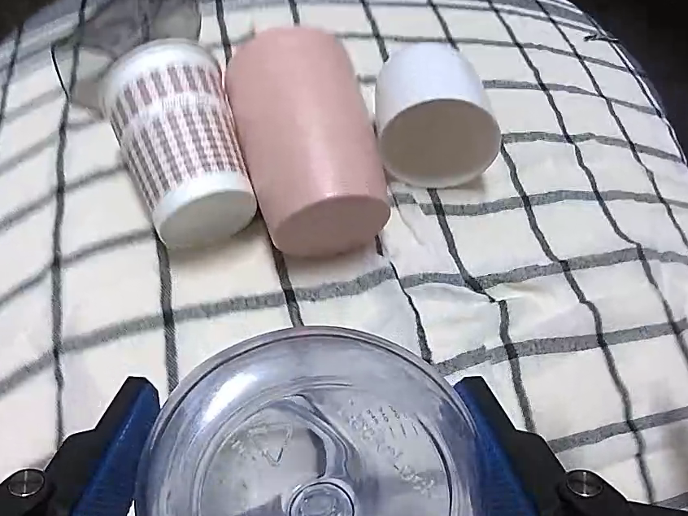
Imagine looking back at the camera from the far side of the scene. Would the pink cup at x=306, y=138 be on your left or right compared to the white cup at x=437, y=128? Answer: Right.
If the right half of the photo were blacked out, could you still see the part of the checked cloth at x=568, y=278? Answer: No.
From the camera's view, is the claim 'the pink cup at x=306, y=138 is not left of the white cup at x=437, y=128' mistaken? Answer: Yes.
